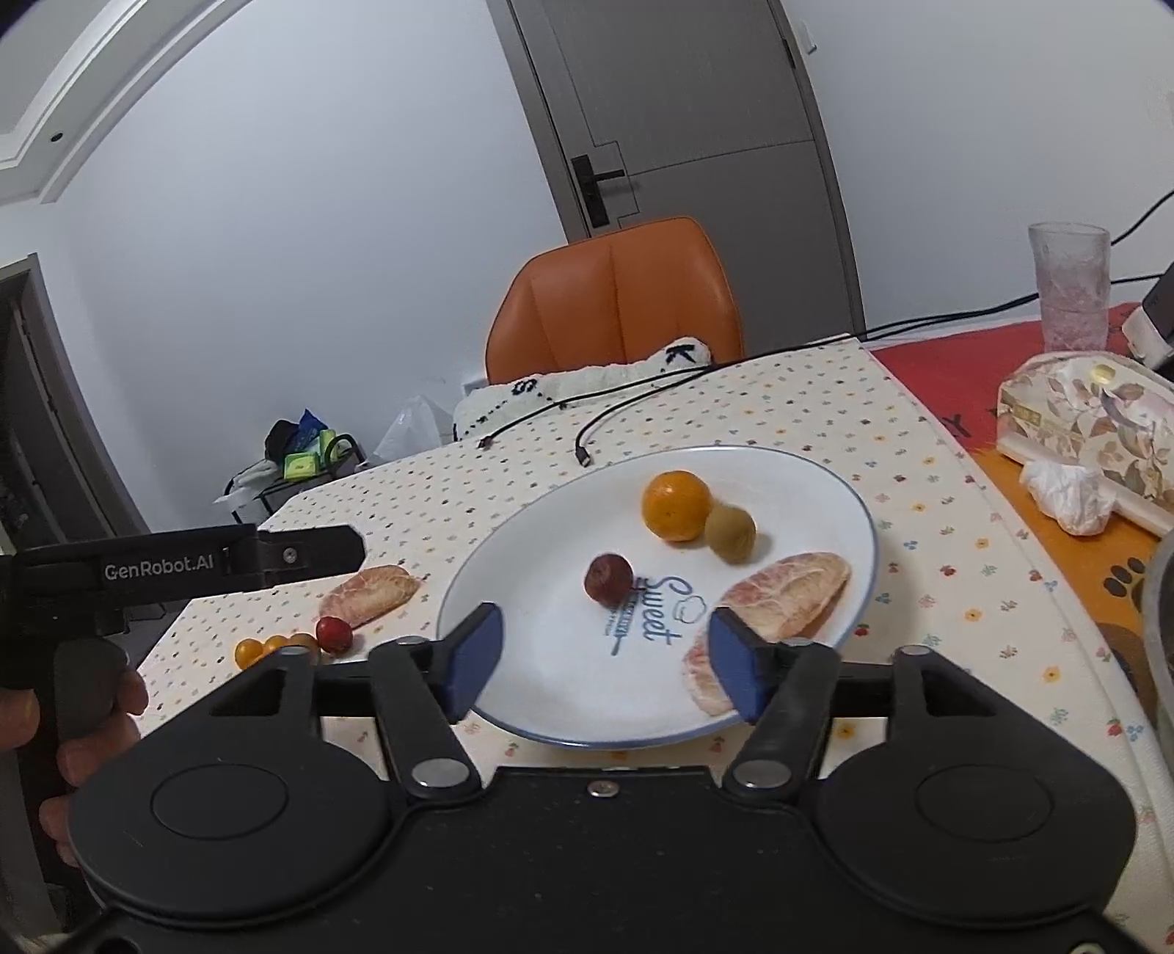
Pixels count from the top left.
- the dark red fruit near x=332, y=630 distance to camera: 308 millimetres
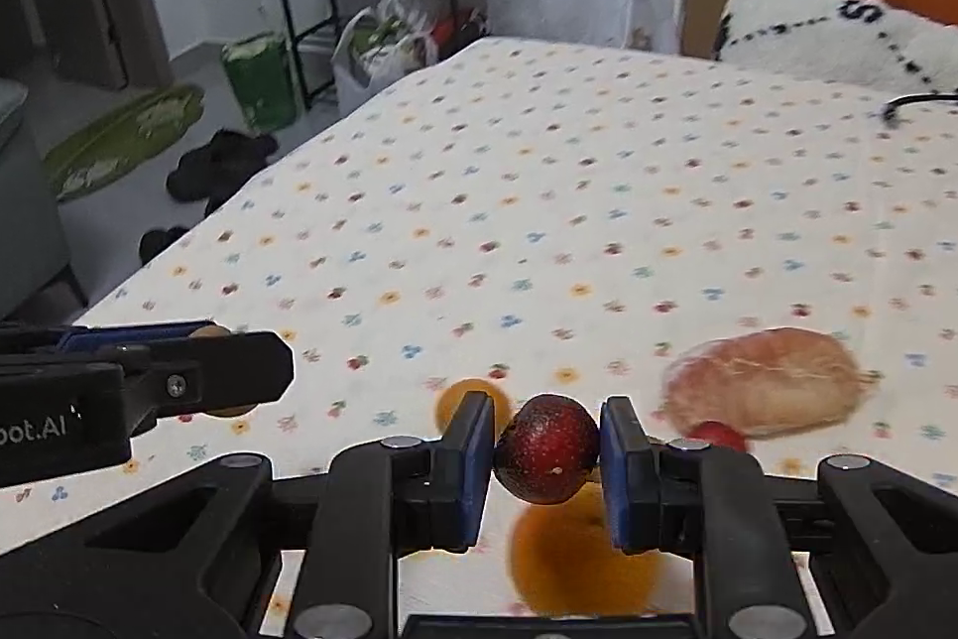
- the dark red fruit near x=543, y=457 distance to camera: 120 millimetres
